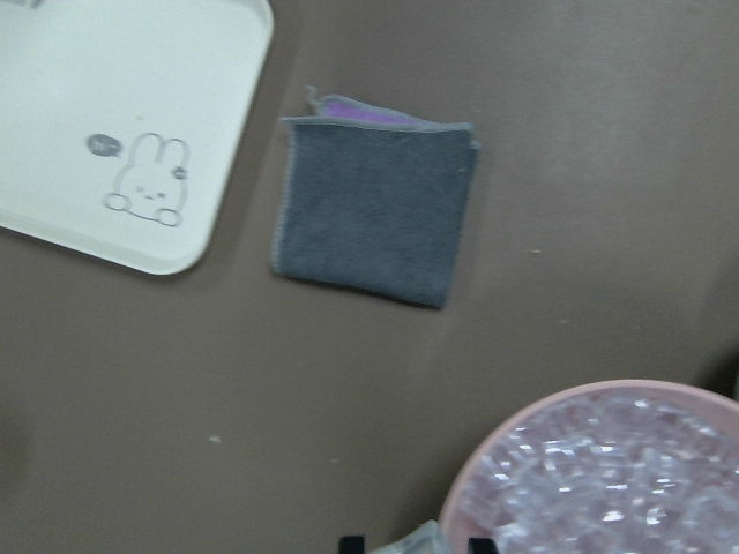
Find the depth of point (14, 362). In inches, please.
15.3 in.

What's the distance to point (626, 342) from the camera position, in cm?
34.7 cm.

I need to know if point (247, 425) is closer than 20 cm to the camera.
No.

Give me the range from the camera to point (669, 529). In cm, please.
28.4 cm.

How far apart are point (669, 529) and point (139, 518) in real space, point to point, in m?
0.332 m.

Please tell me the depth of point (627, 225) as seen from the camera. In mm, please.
354 mm.

